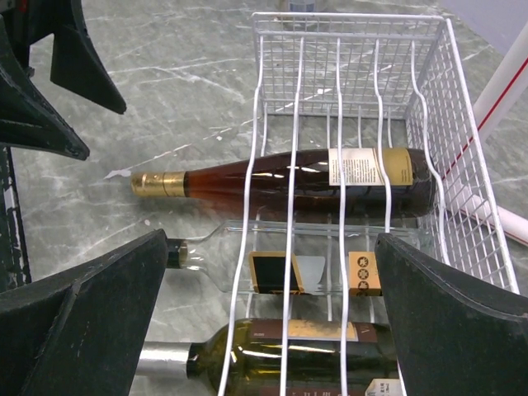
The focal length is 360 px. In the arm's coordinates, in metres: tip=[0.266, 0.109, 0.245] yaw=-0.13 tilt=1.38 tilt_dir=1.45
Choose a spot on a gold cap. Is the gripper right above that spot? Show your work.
Gold cap: pixel (151, 183)
Spot straight below the gripper: (277, 319)
Error right in the picture ≈ -0.142 m
Error up in the picture ≈ 0.149 m
Picture right, in the arm's axes = (cos(yaw), sin(yaw)) = (cos(-0.13), sin(-0.13)) = (0.992, -0.130)
Picture up, in the arm's axes = (-sin(yaw), cos(yaw)) = (0.130, 0.992)
Move = error right × picture right + error up × picture up = -0.142 × (0.992, -0.130) + 0.149 × (0.130, 0.992) = (-0.121, 0.166) m
New position = tip + move = (0.266, 0.109) + (-0.121, 0.166) = (0.145, 0.275) m
Distance to move = √((-0.121)² + 0.166²) = 0.205 m
Lined up (within 0.02 m)? 0.205 ≥ 0.02, so no
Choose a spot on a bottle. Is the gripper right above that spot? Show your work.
Bottle: pixel (214, 183)
Spot straight below the gripper: (277, 319)
Error right in the picture ≈ -0.070 m
Error up in the picture ≈ 0.143 m
Picture right, in the arm's axes = (cos(yaw), sin(yaw)) = (cos(-0.13), sin(-0.13)) = (0.992, -0.130)
Picture up, in the arm's axes = (-sin(yaw), cos(yaw)) = (0.130, 0.992)
Move = error right × picture right + error up × picture up = -0.070 × (0.992, -0.130) + 0.143 × (0.130, 0.992) = (-0.051, 0.151) m
New position = tip + move = (0.266, 0.109) + (-0.051, 0.151) = (0.215, 0.260) m
Distance to move = √((-0.051)² + 0.151²) = 0.159 m
Lined up (within 0.02 m)? 0.159 ≥ 0.02, so no
